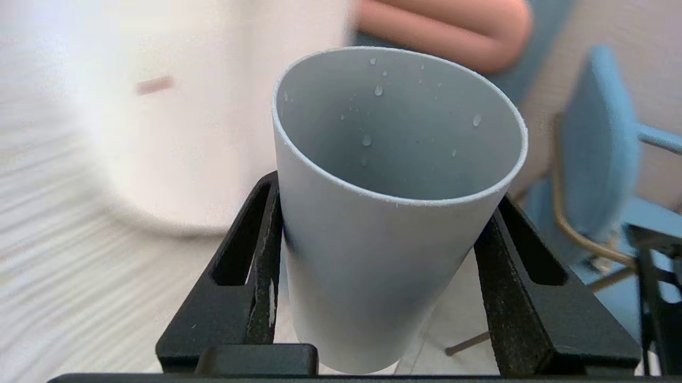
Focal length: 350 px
### closest to cam between the spot at pixel 245,23 and the cup @ 383,223?
The cup @ 383,223

### quick check: the spot at pixel 455,78 or the spot at pixel 513,118 closer to cam?
The spot at pixel 513,118

### Out of the spot at pixel 183,43 and the spot at pixel 460,248, which is closer in?
The spot at pixel 460,248

### How much is the distance from the cup @ 383,223 to the spot at pixel 183,43? Roughly is fine.
16 cm

### Tell me how far into the scene the spot at pixel 378,20 sits, measured from the camera. Roughly is fine.
109 cm

### Quick one: depth of the spot at pixel 399,36? Roughly is fine.
109 cm

